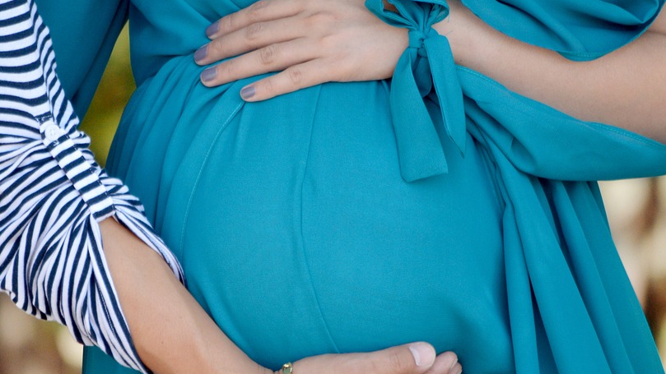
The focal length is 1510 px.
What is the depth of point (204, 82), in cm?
119.0
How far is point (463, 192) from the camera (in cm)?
113.2
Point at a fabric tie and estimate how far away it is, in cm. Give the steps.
Location: (420, 83)
Opposite edges: (412, 1), (430, 175)
Span in pixels = √((430 − 412)² + (175 − 1)²) = 175 px
Real span ≈ 13.0 cm
Distance = focal length × real span ÷ span in pixels = 1510 × 13.0 ÷ 175 = 112.2 cm
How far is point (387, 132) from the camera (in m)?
1.133
